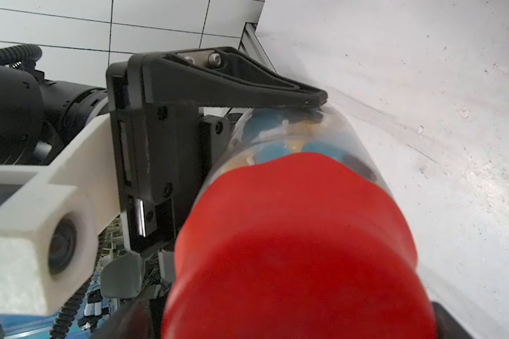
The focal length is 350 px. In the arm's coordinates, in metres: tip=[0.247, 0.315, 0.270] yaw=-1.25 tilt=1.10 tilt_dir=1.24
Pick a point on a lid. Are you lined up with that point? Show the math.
Lid: pixel (296, 297)
Where the gripper would land if lowered vertically: (281, 321)
Gap right in the picture ≈ 0.021 m
Gap up in the picture ≈ 0.014 m
Picture right, in the arm's axes = (cos(yaw), sin(yaw)) = (cos(-1.25), sin(-1.25)) = (0.315, -0.949)
Picture up, in the arm's axes = (-sin(yaw), cos(yaw)) = (0.949, 0.315)
Move = gap right × picture right + gap up × picture up = 0.021 × (0.315, -0.949) + 0.014 × (0.949, 0.315) = (0.020, -0.016) m
New position = tip + move = (0.247, 0.315) + (0.020, -0.016) = (0.267, 0.299) m
Length of the move = √(0.020² + (-0.016)²) = 0.026 m
Lined up (within 0.02 m)? 0.026 ≥ 0.02, so no
